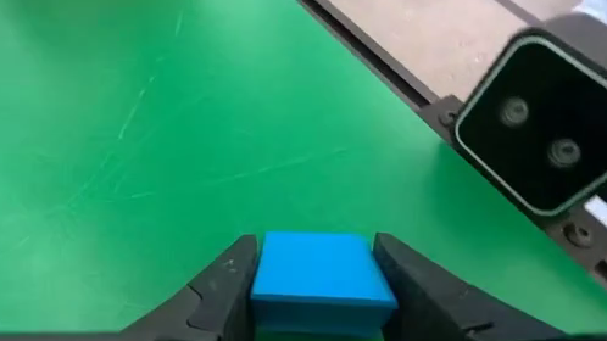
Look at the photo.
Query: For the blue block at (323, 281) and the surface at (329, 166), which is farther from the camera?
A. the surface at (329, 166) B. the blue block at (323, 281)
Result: A
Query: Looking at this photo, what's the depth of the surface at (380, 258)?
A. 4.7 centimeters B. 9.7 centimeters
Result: B
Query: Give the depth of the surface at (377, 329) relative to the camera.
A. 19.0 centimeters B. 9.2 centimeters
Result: B
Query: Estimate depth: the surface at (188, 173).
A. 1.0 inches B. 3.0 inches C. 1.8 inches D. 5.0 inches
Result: D
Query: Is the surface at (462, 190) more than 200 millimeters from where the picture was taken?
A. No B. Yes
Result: A
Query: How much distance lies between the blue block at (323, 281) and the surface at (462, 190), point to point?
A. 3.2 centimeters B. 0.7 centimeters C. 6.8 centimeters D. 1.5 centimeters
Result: C
